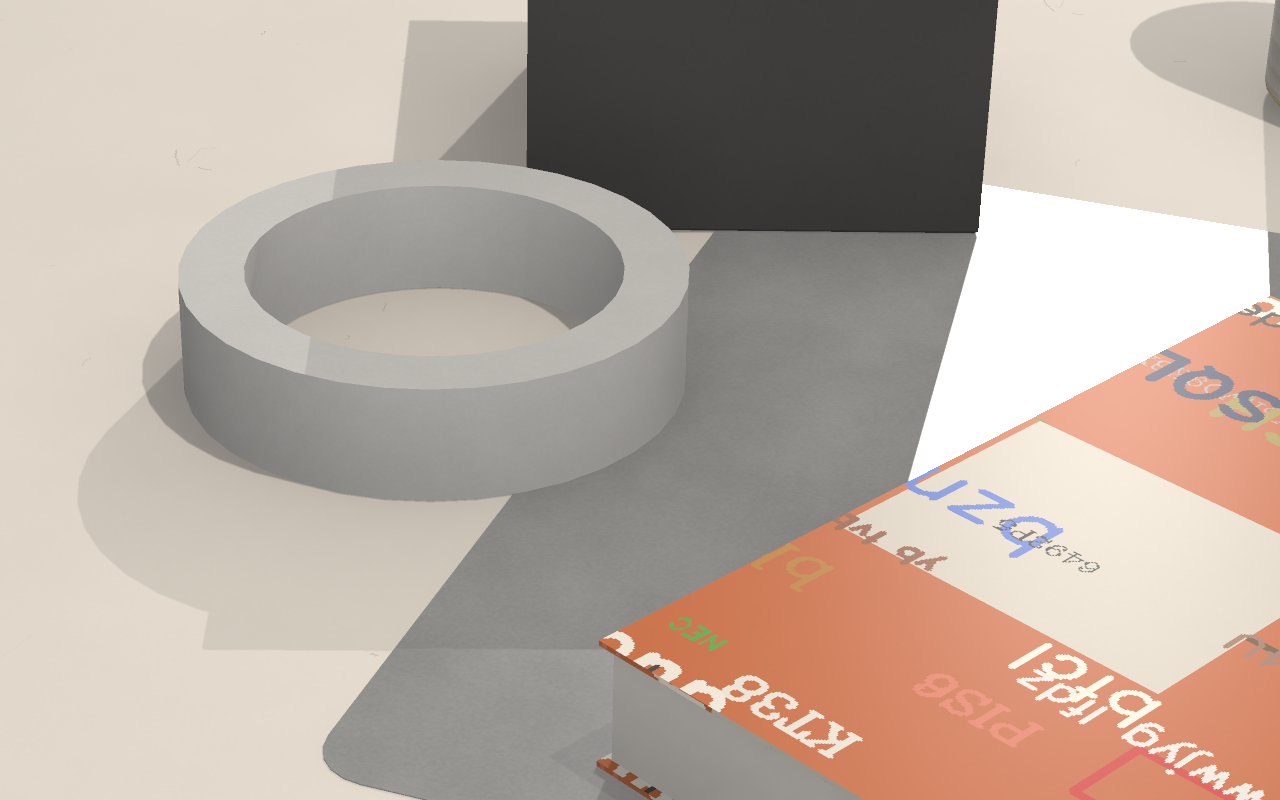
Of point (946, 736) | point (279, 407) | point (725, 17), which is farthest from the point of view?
point (725, 17)

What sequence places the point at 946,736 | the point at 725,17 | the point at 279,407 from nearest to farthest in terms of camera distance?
1. the point at 946,736
2. the point at 279,407
3. the point at 725,17

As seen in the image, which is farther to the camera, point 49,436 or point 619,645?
point 49,436

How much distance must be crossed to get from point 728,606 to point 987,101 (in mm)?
203

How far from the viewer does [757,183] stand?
0.668 m

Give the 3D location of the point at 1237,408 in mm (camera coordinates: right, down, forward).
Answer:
(111, 2, 557)

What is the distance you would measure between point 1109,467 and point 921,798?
0.354 feet

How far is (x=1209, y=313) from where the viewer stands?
2.114 feet

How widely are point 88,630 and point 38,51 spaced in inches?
10.51

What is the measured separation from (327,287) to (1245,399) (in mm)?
196

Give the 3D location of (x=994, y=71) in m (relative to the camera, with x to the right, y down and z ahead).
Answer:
(0.089, -0.083, 0.759)

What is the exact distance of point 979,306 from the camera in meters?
0.645

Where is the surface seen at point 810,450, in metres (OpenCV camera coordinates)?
(0.033, 0.010, 0.589)

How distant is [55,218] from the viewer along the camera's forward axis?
0.673m

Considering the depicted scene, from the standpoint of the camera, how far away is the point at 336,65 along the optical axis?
2.470ft

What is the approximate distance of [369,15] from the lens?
78.2cm

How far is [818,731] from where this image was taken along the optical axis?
1.521 feet

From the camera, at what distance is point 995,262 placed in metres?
0.664

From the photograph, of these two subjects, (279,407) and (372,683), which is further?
(279,407)

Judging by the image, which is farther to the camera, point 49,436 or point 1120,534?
point 49,436

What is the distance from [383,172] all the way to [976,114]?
0.131m

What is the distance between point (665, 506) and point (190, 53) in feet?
0.809

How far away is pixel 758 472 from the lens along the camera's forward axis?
581mm
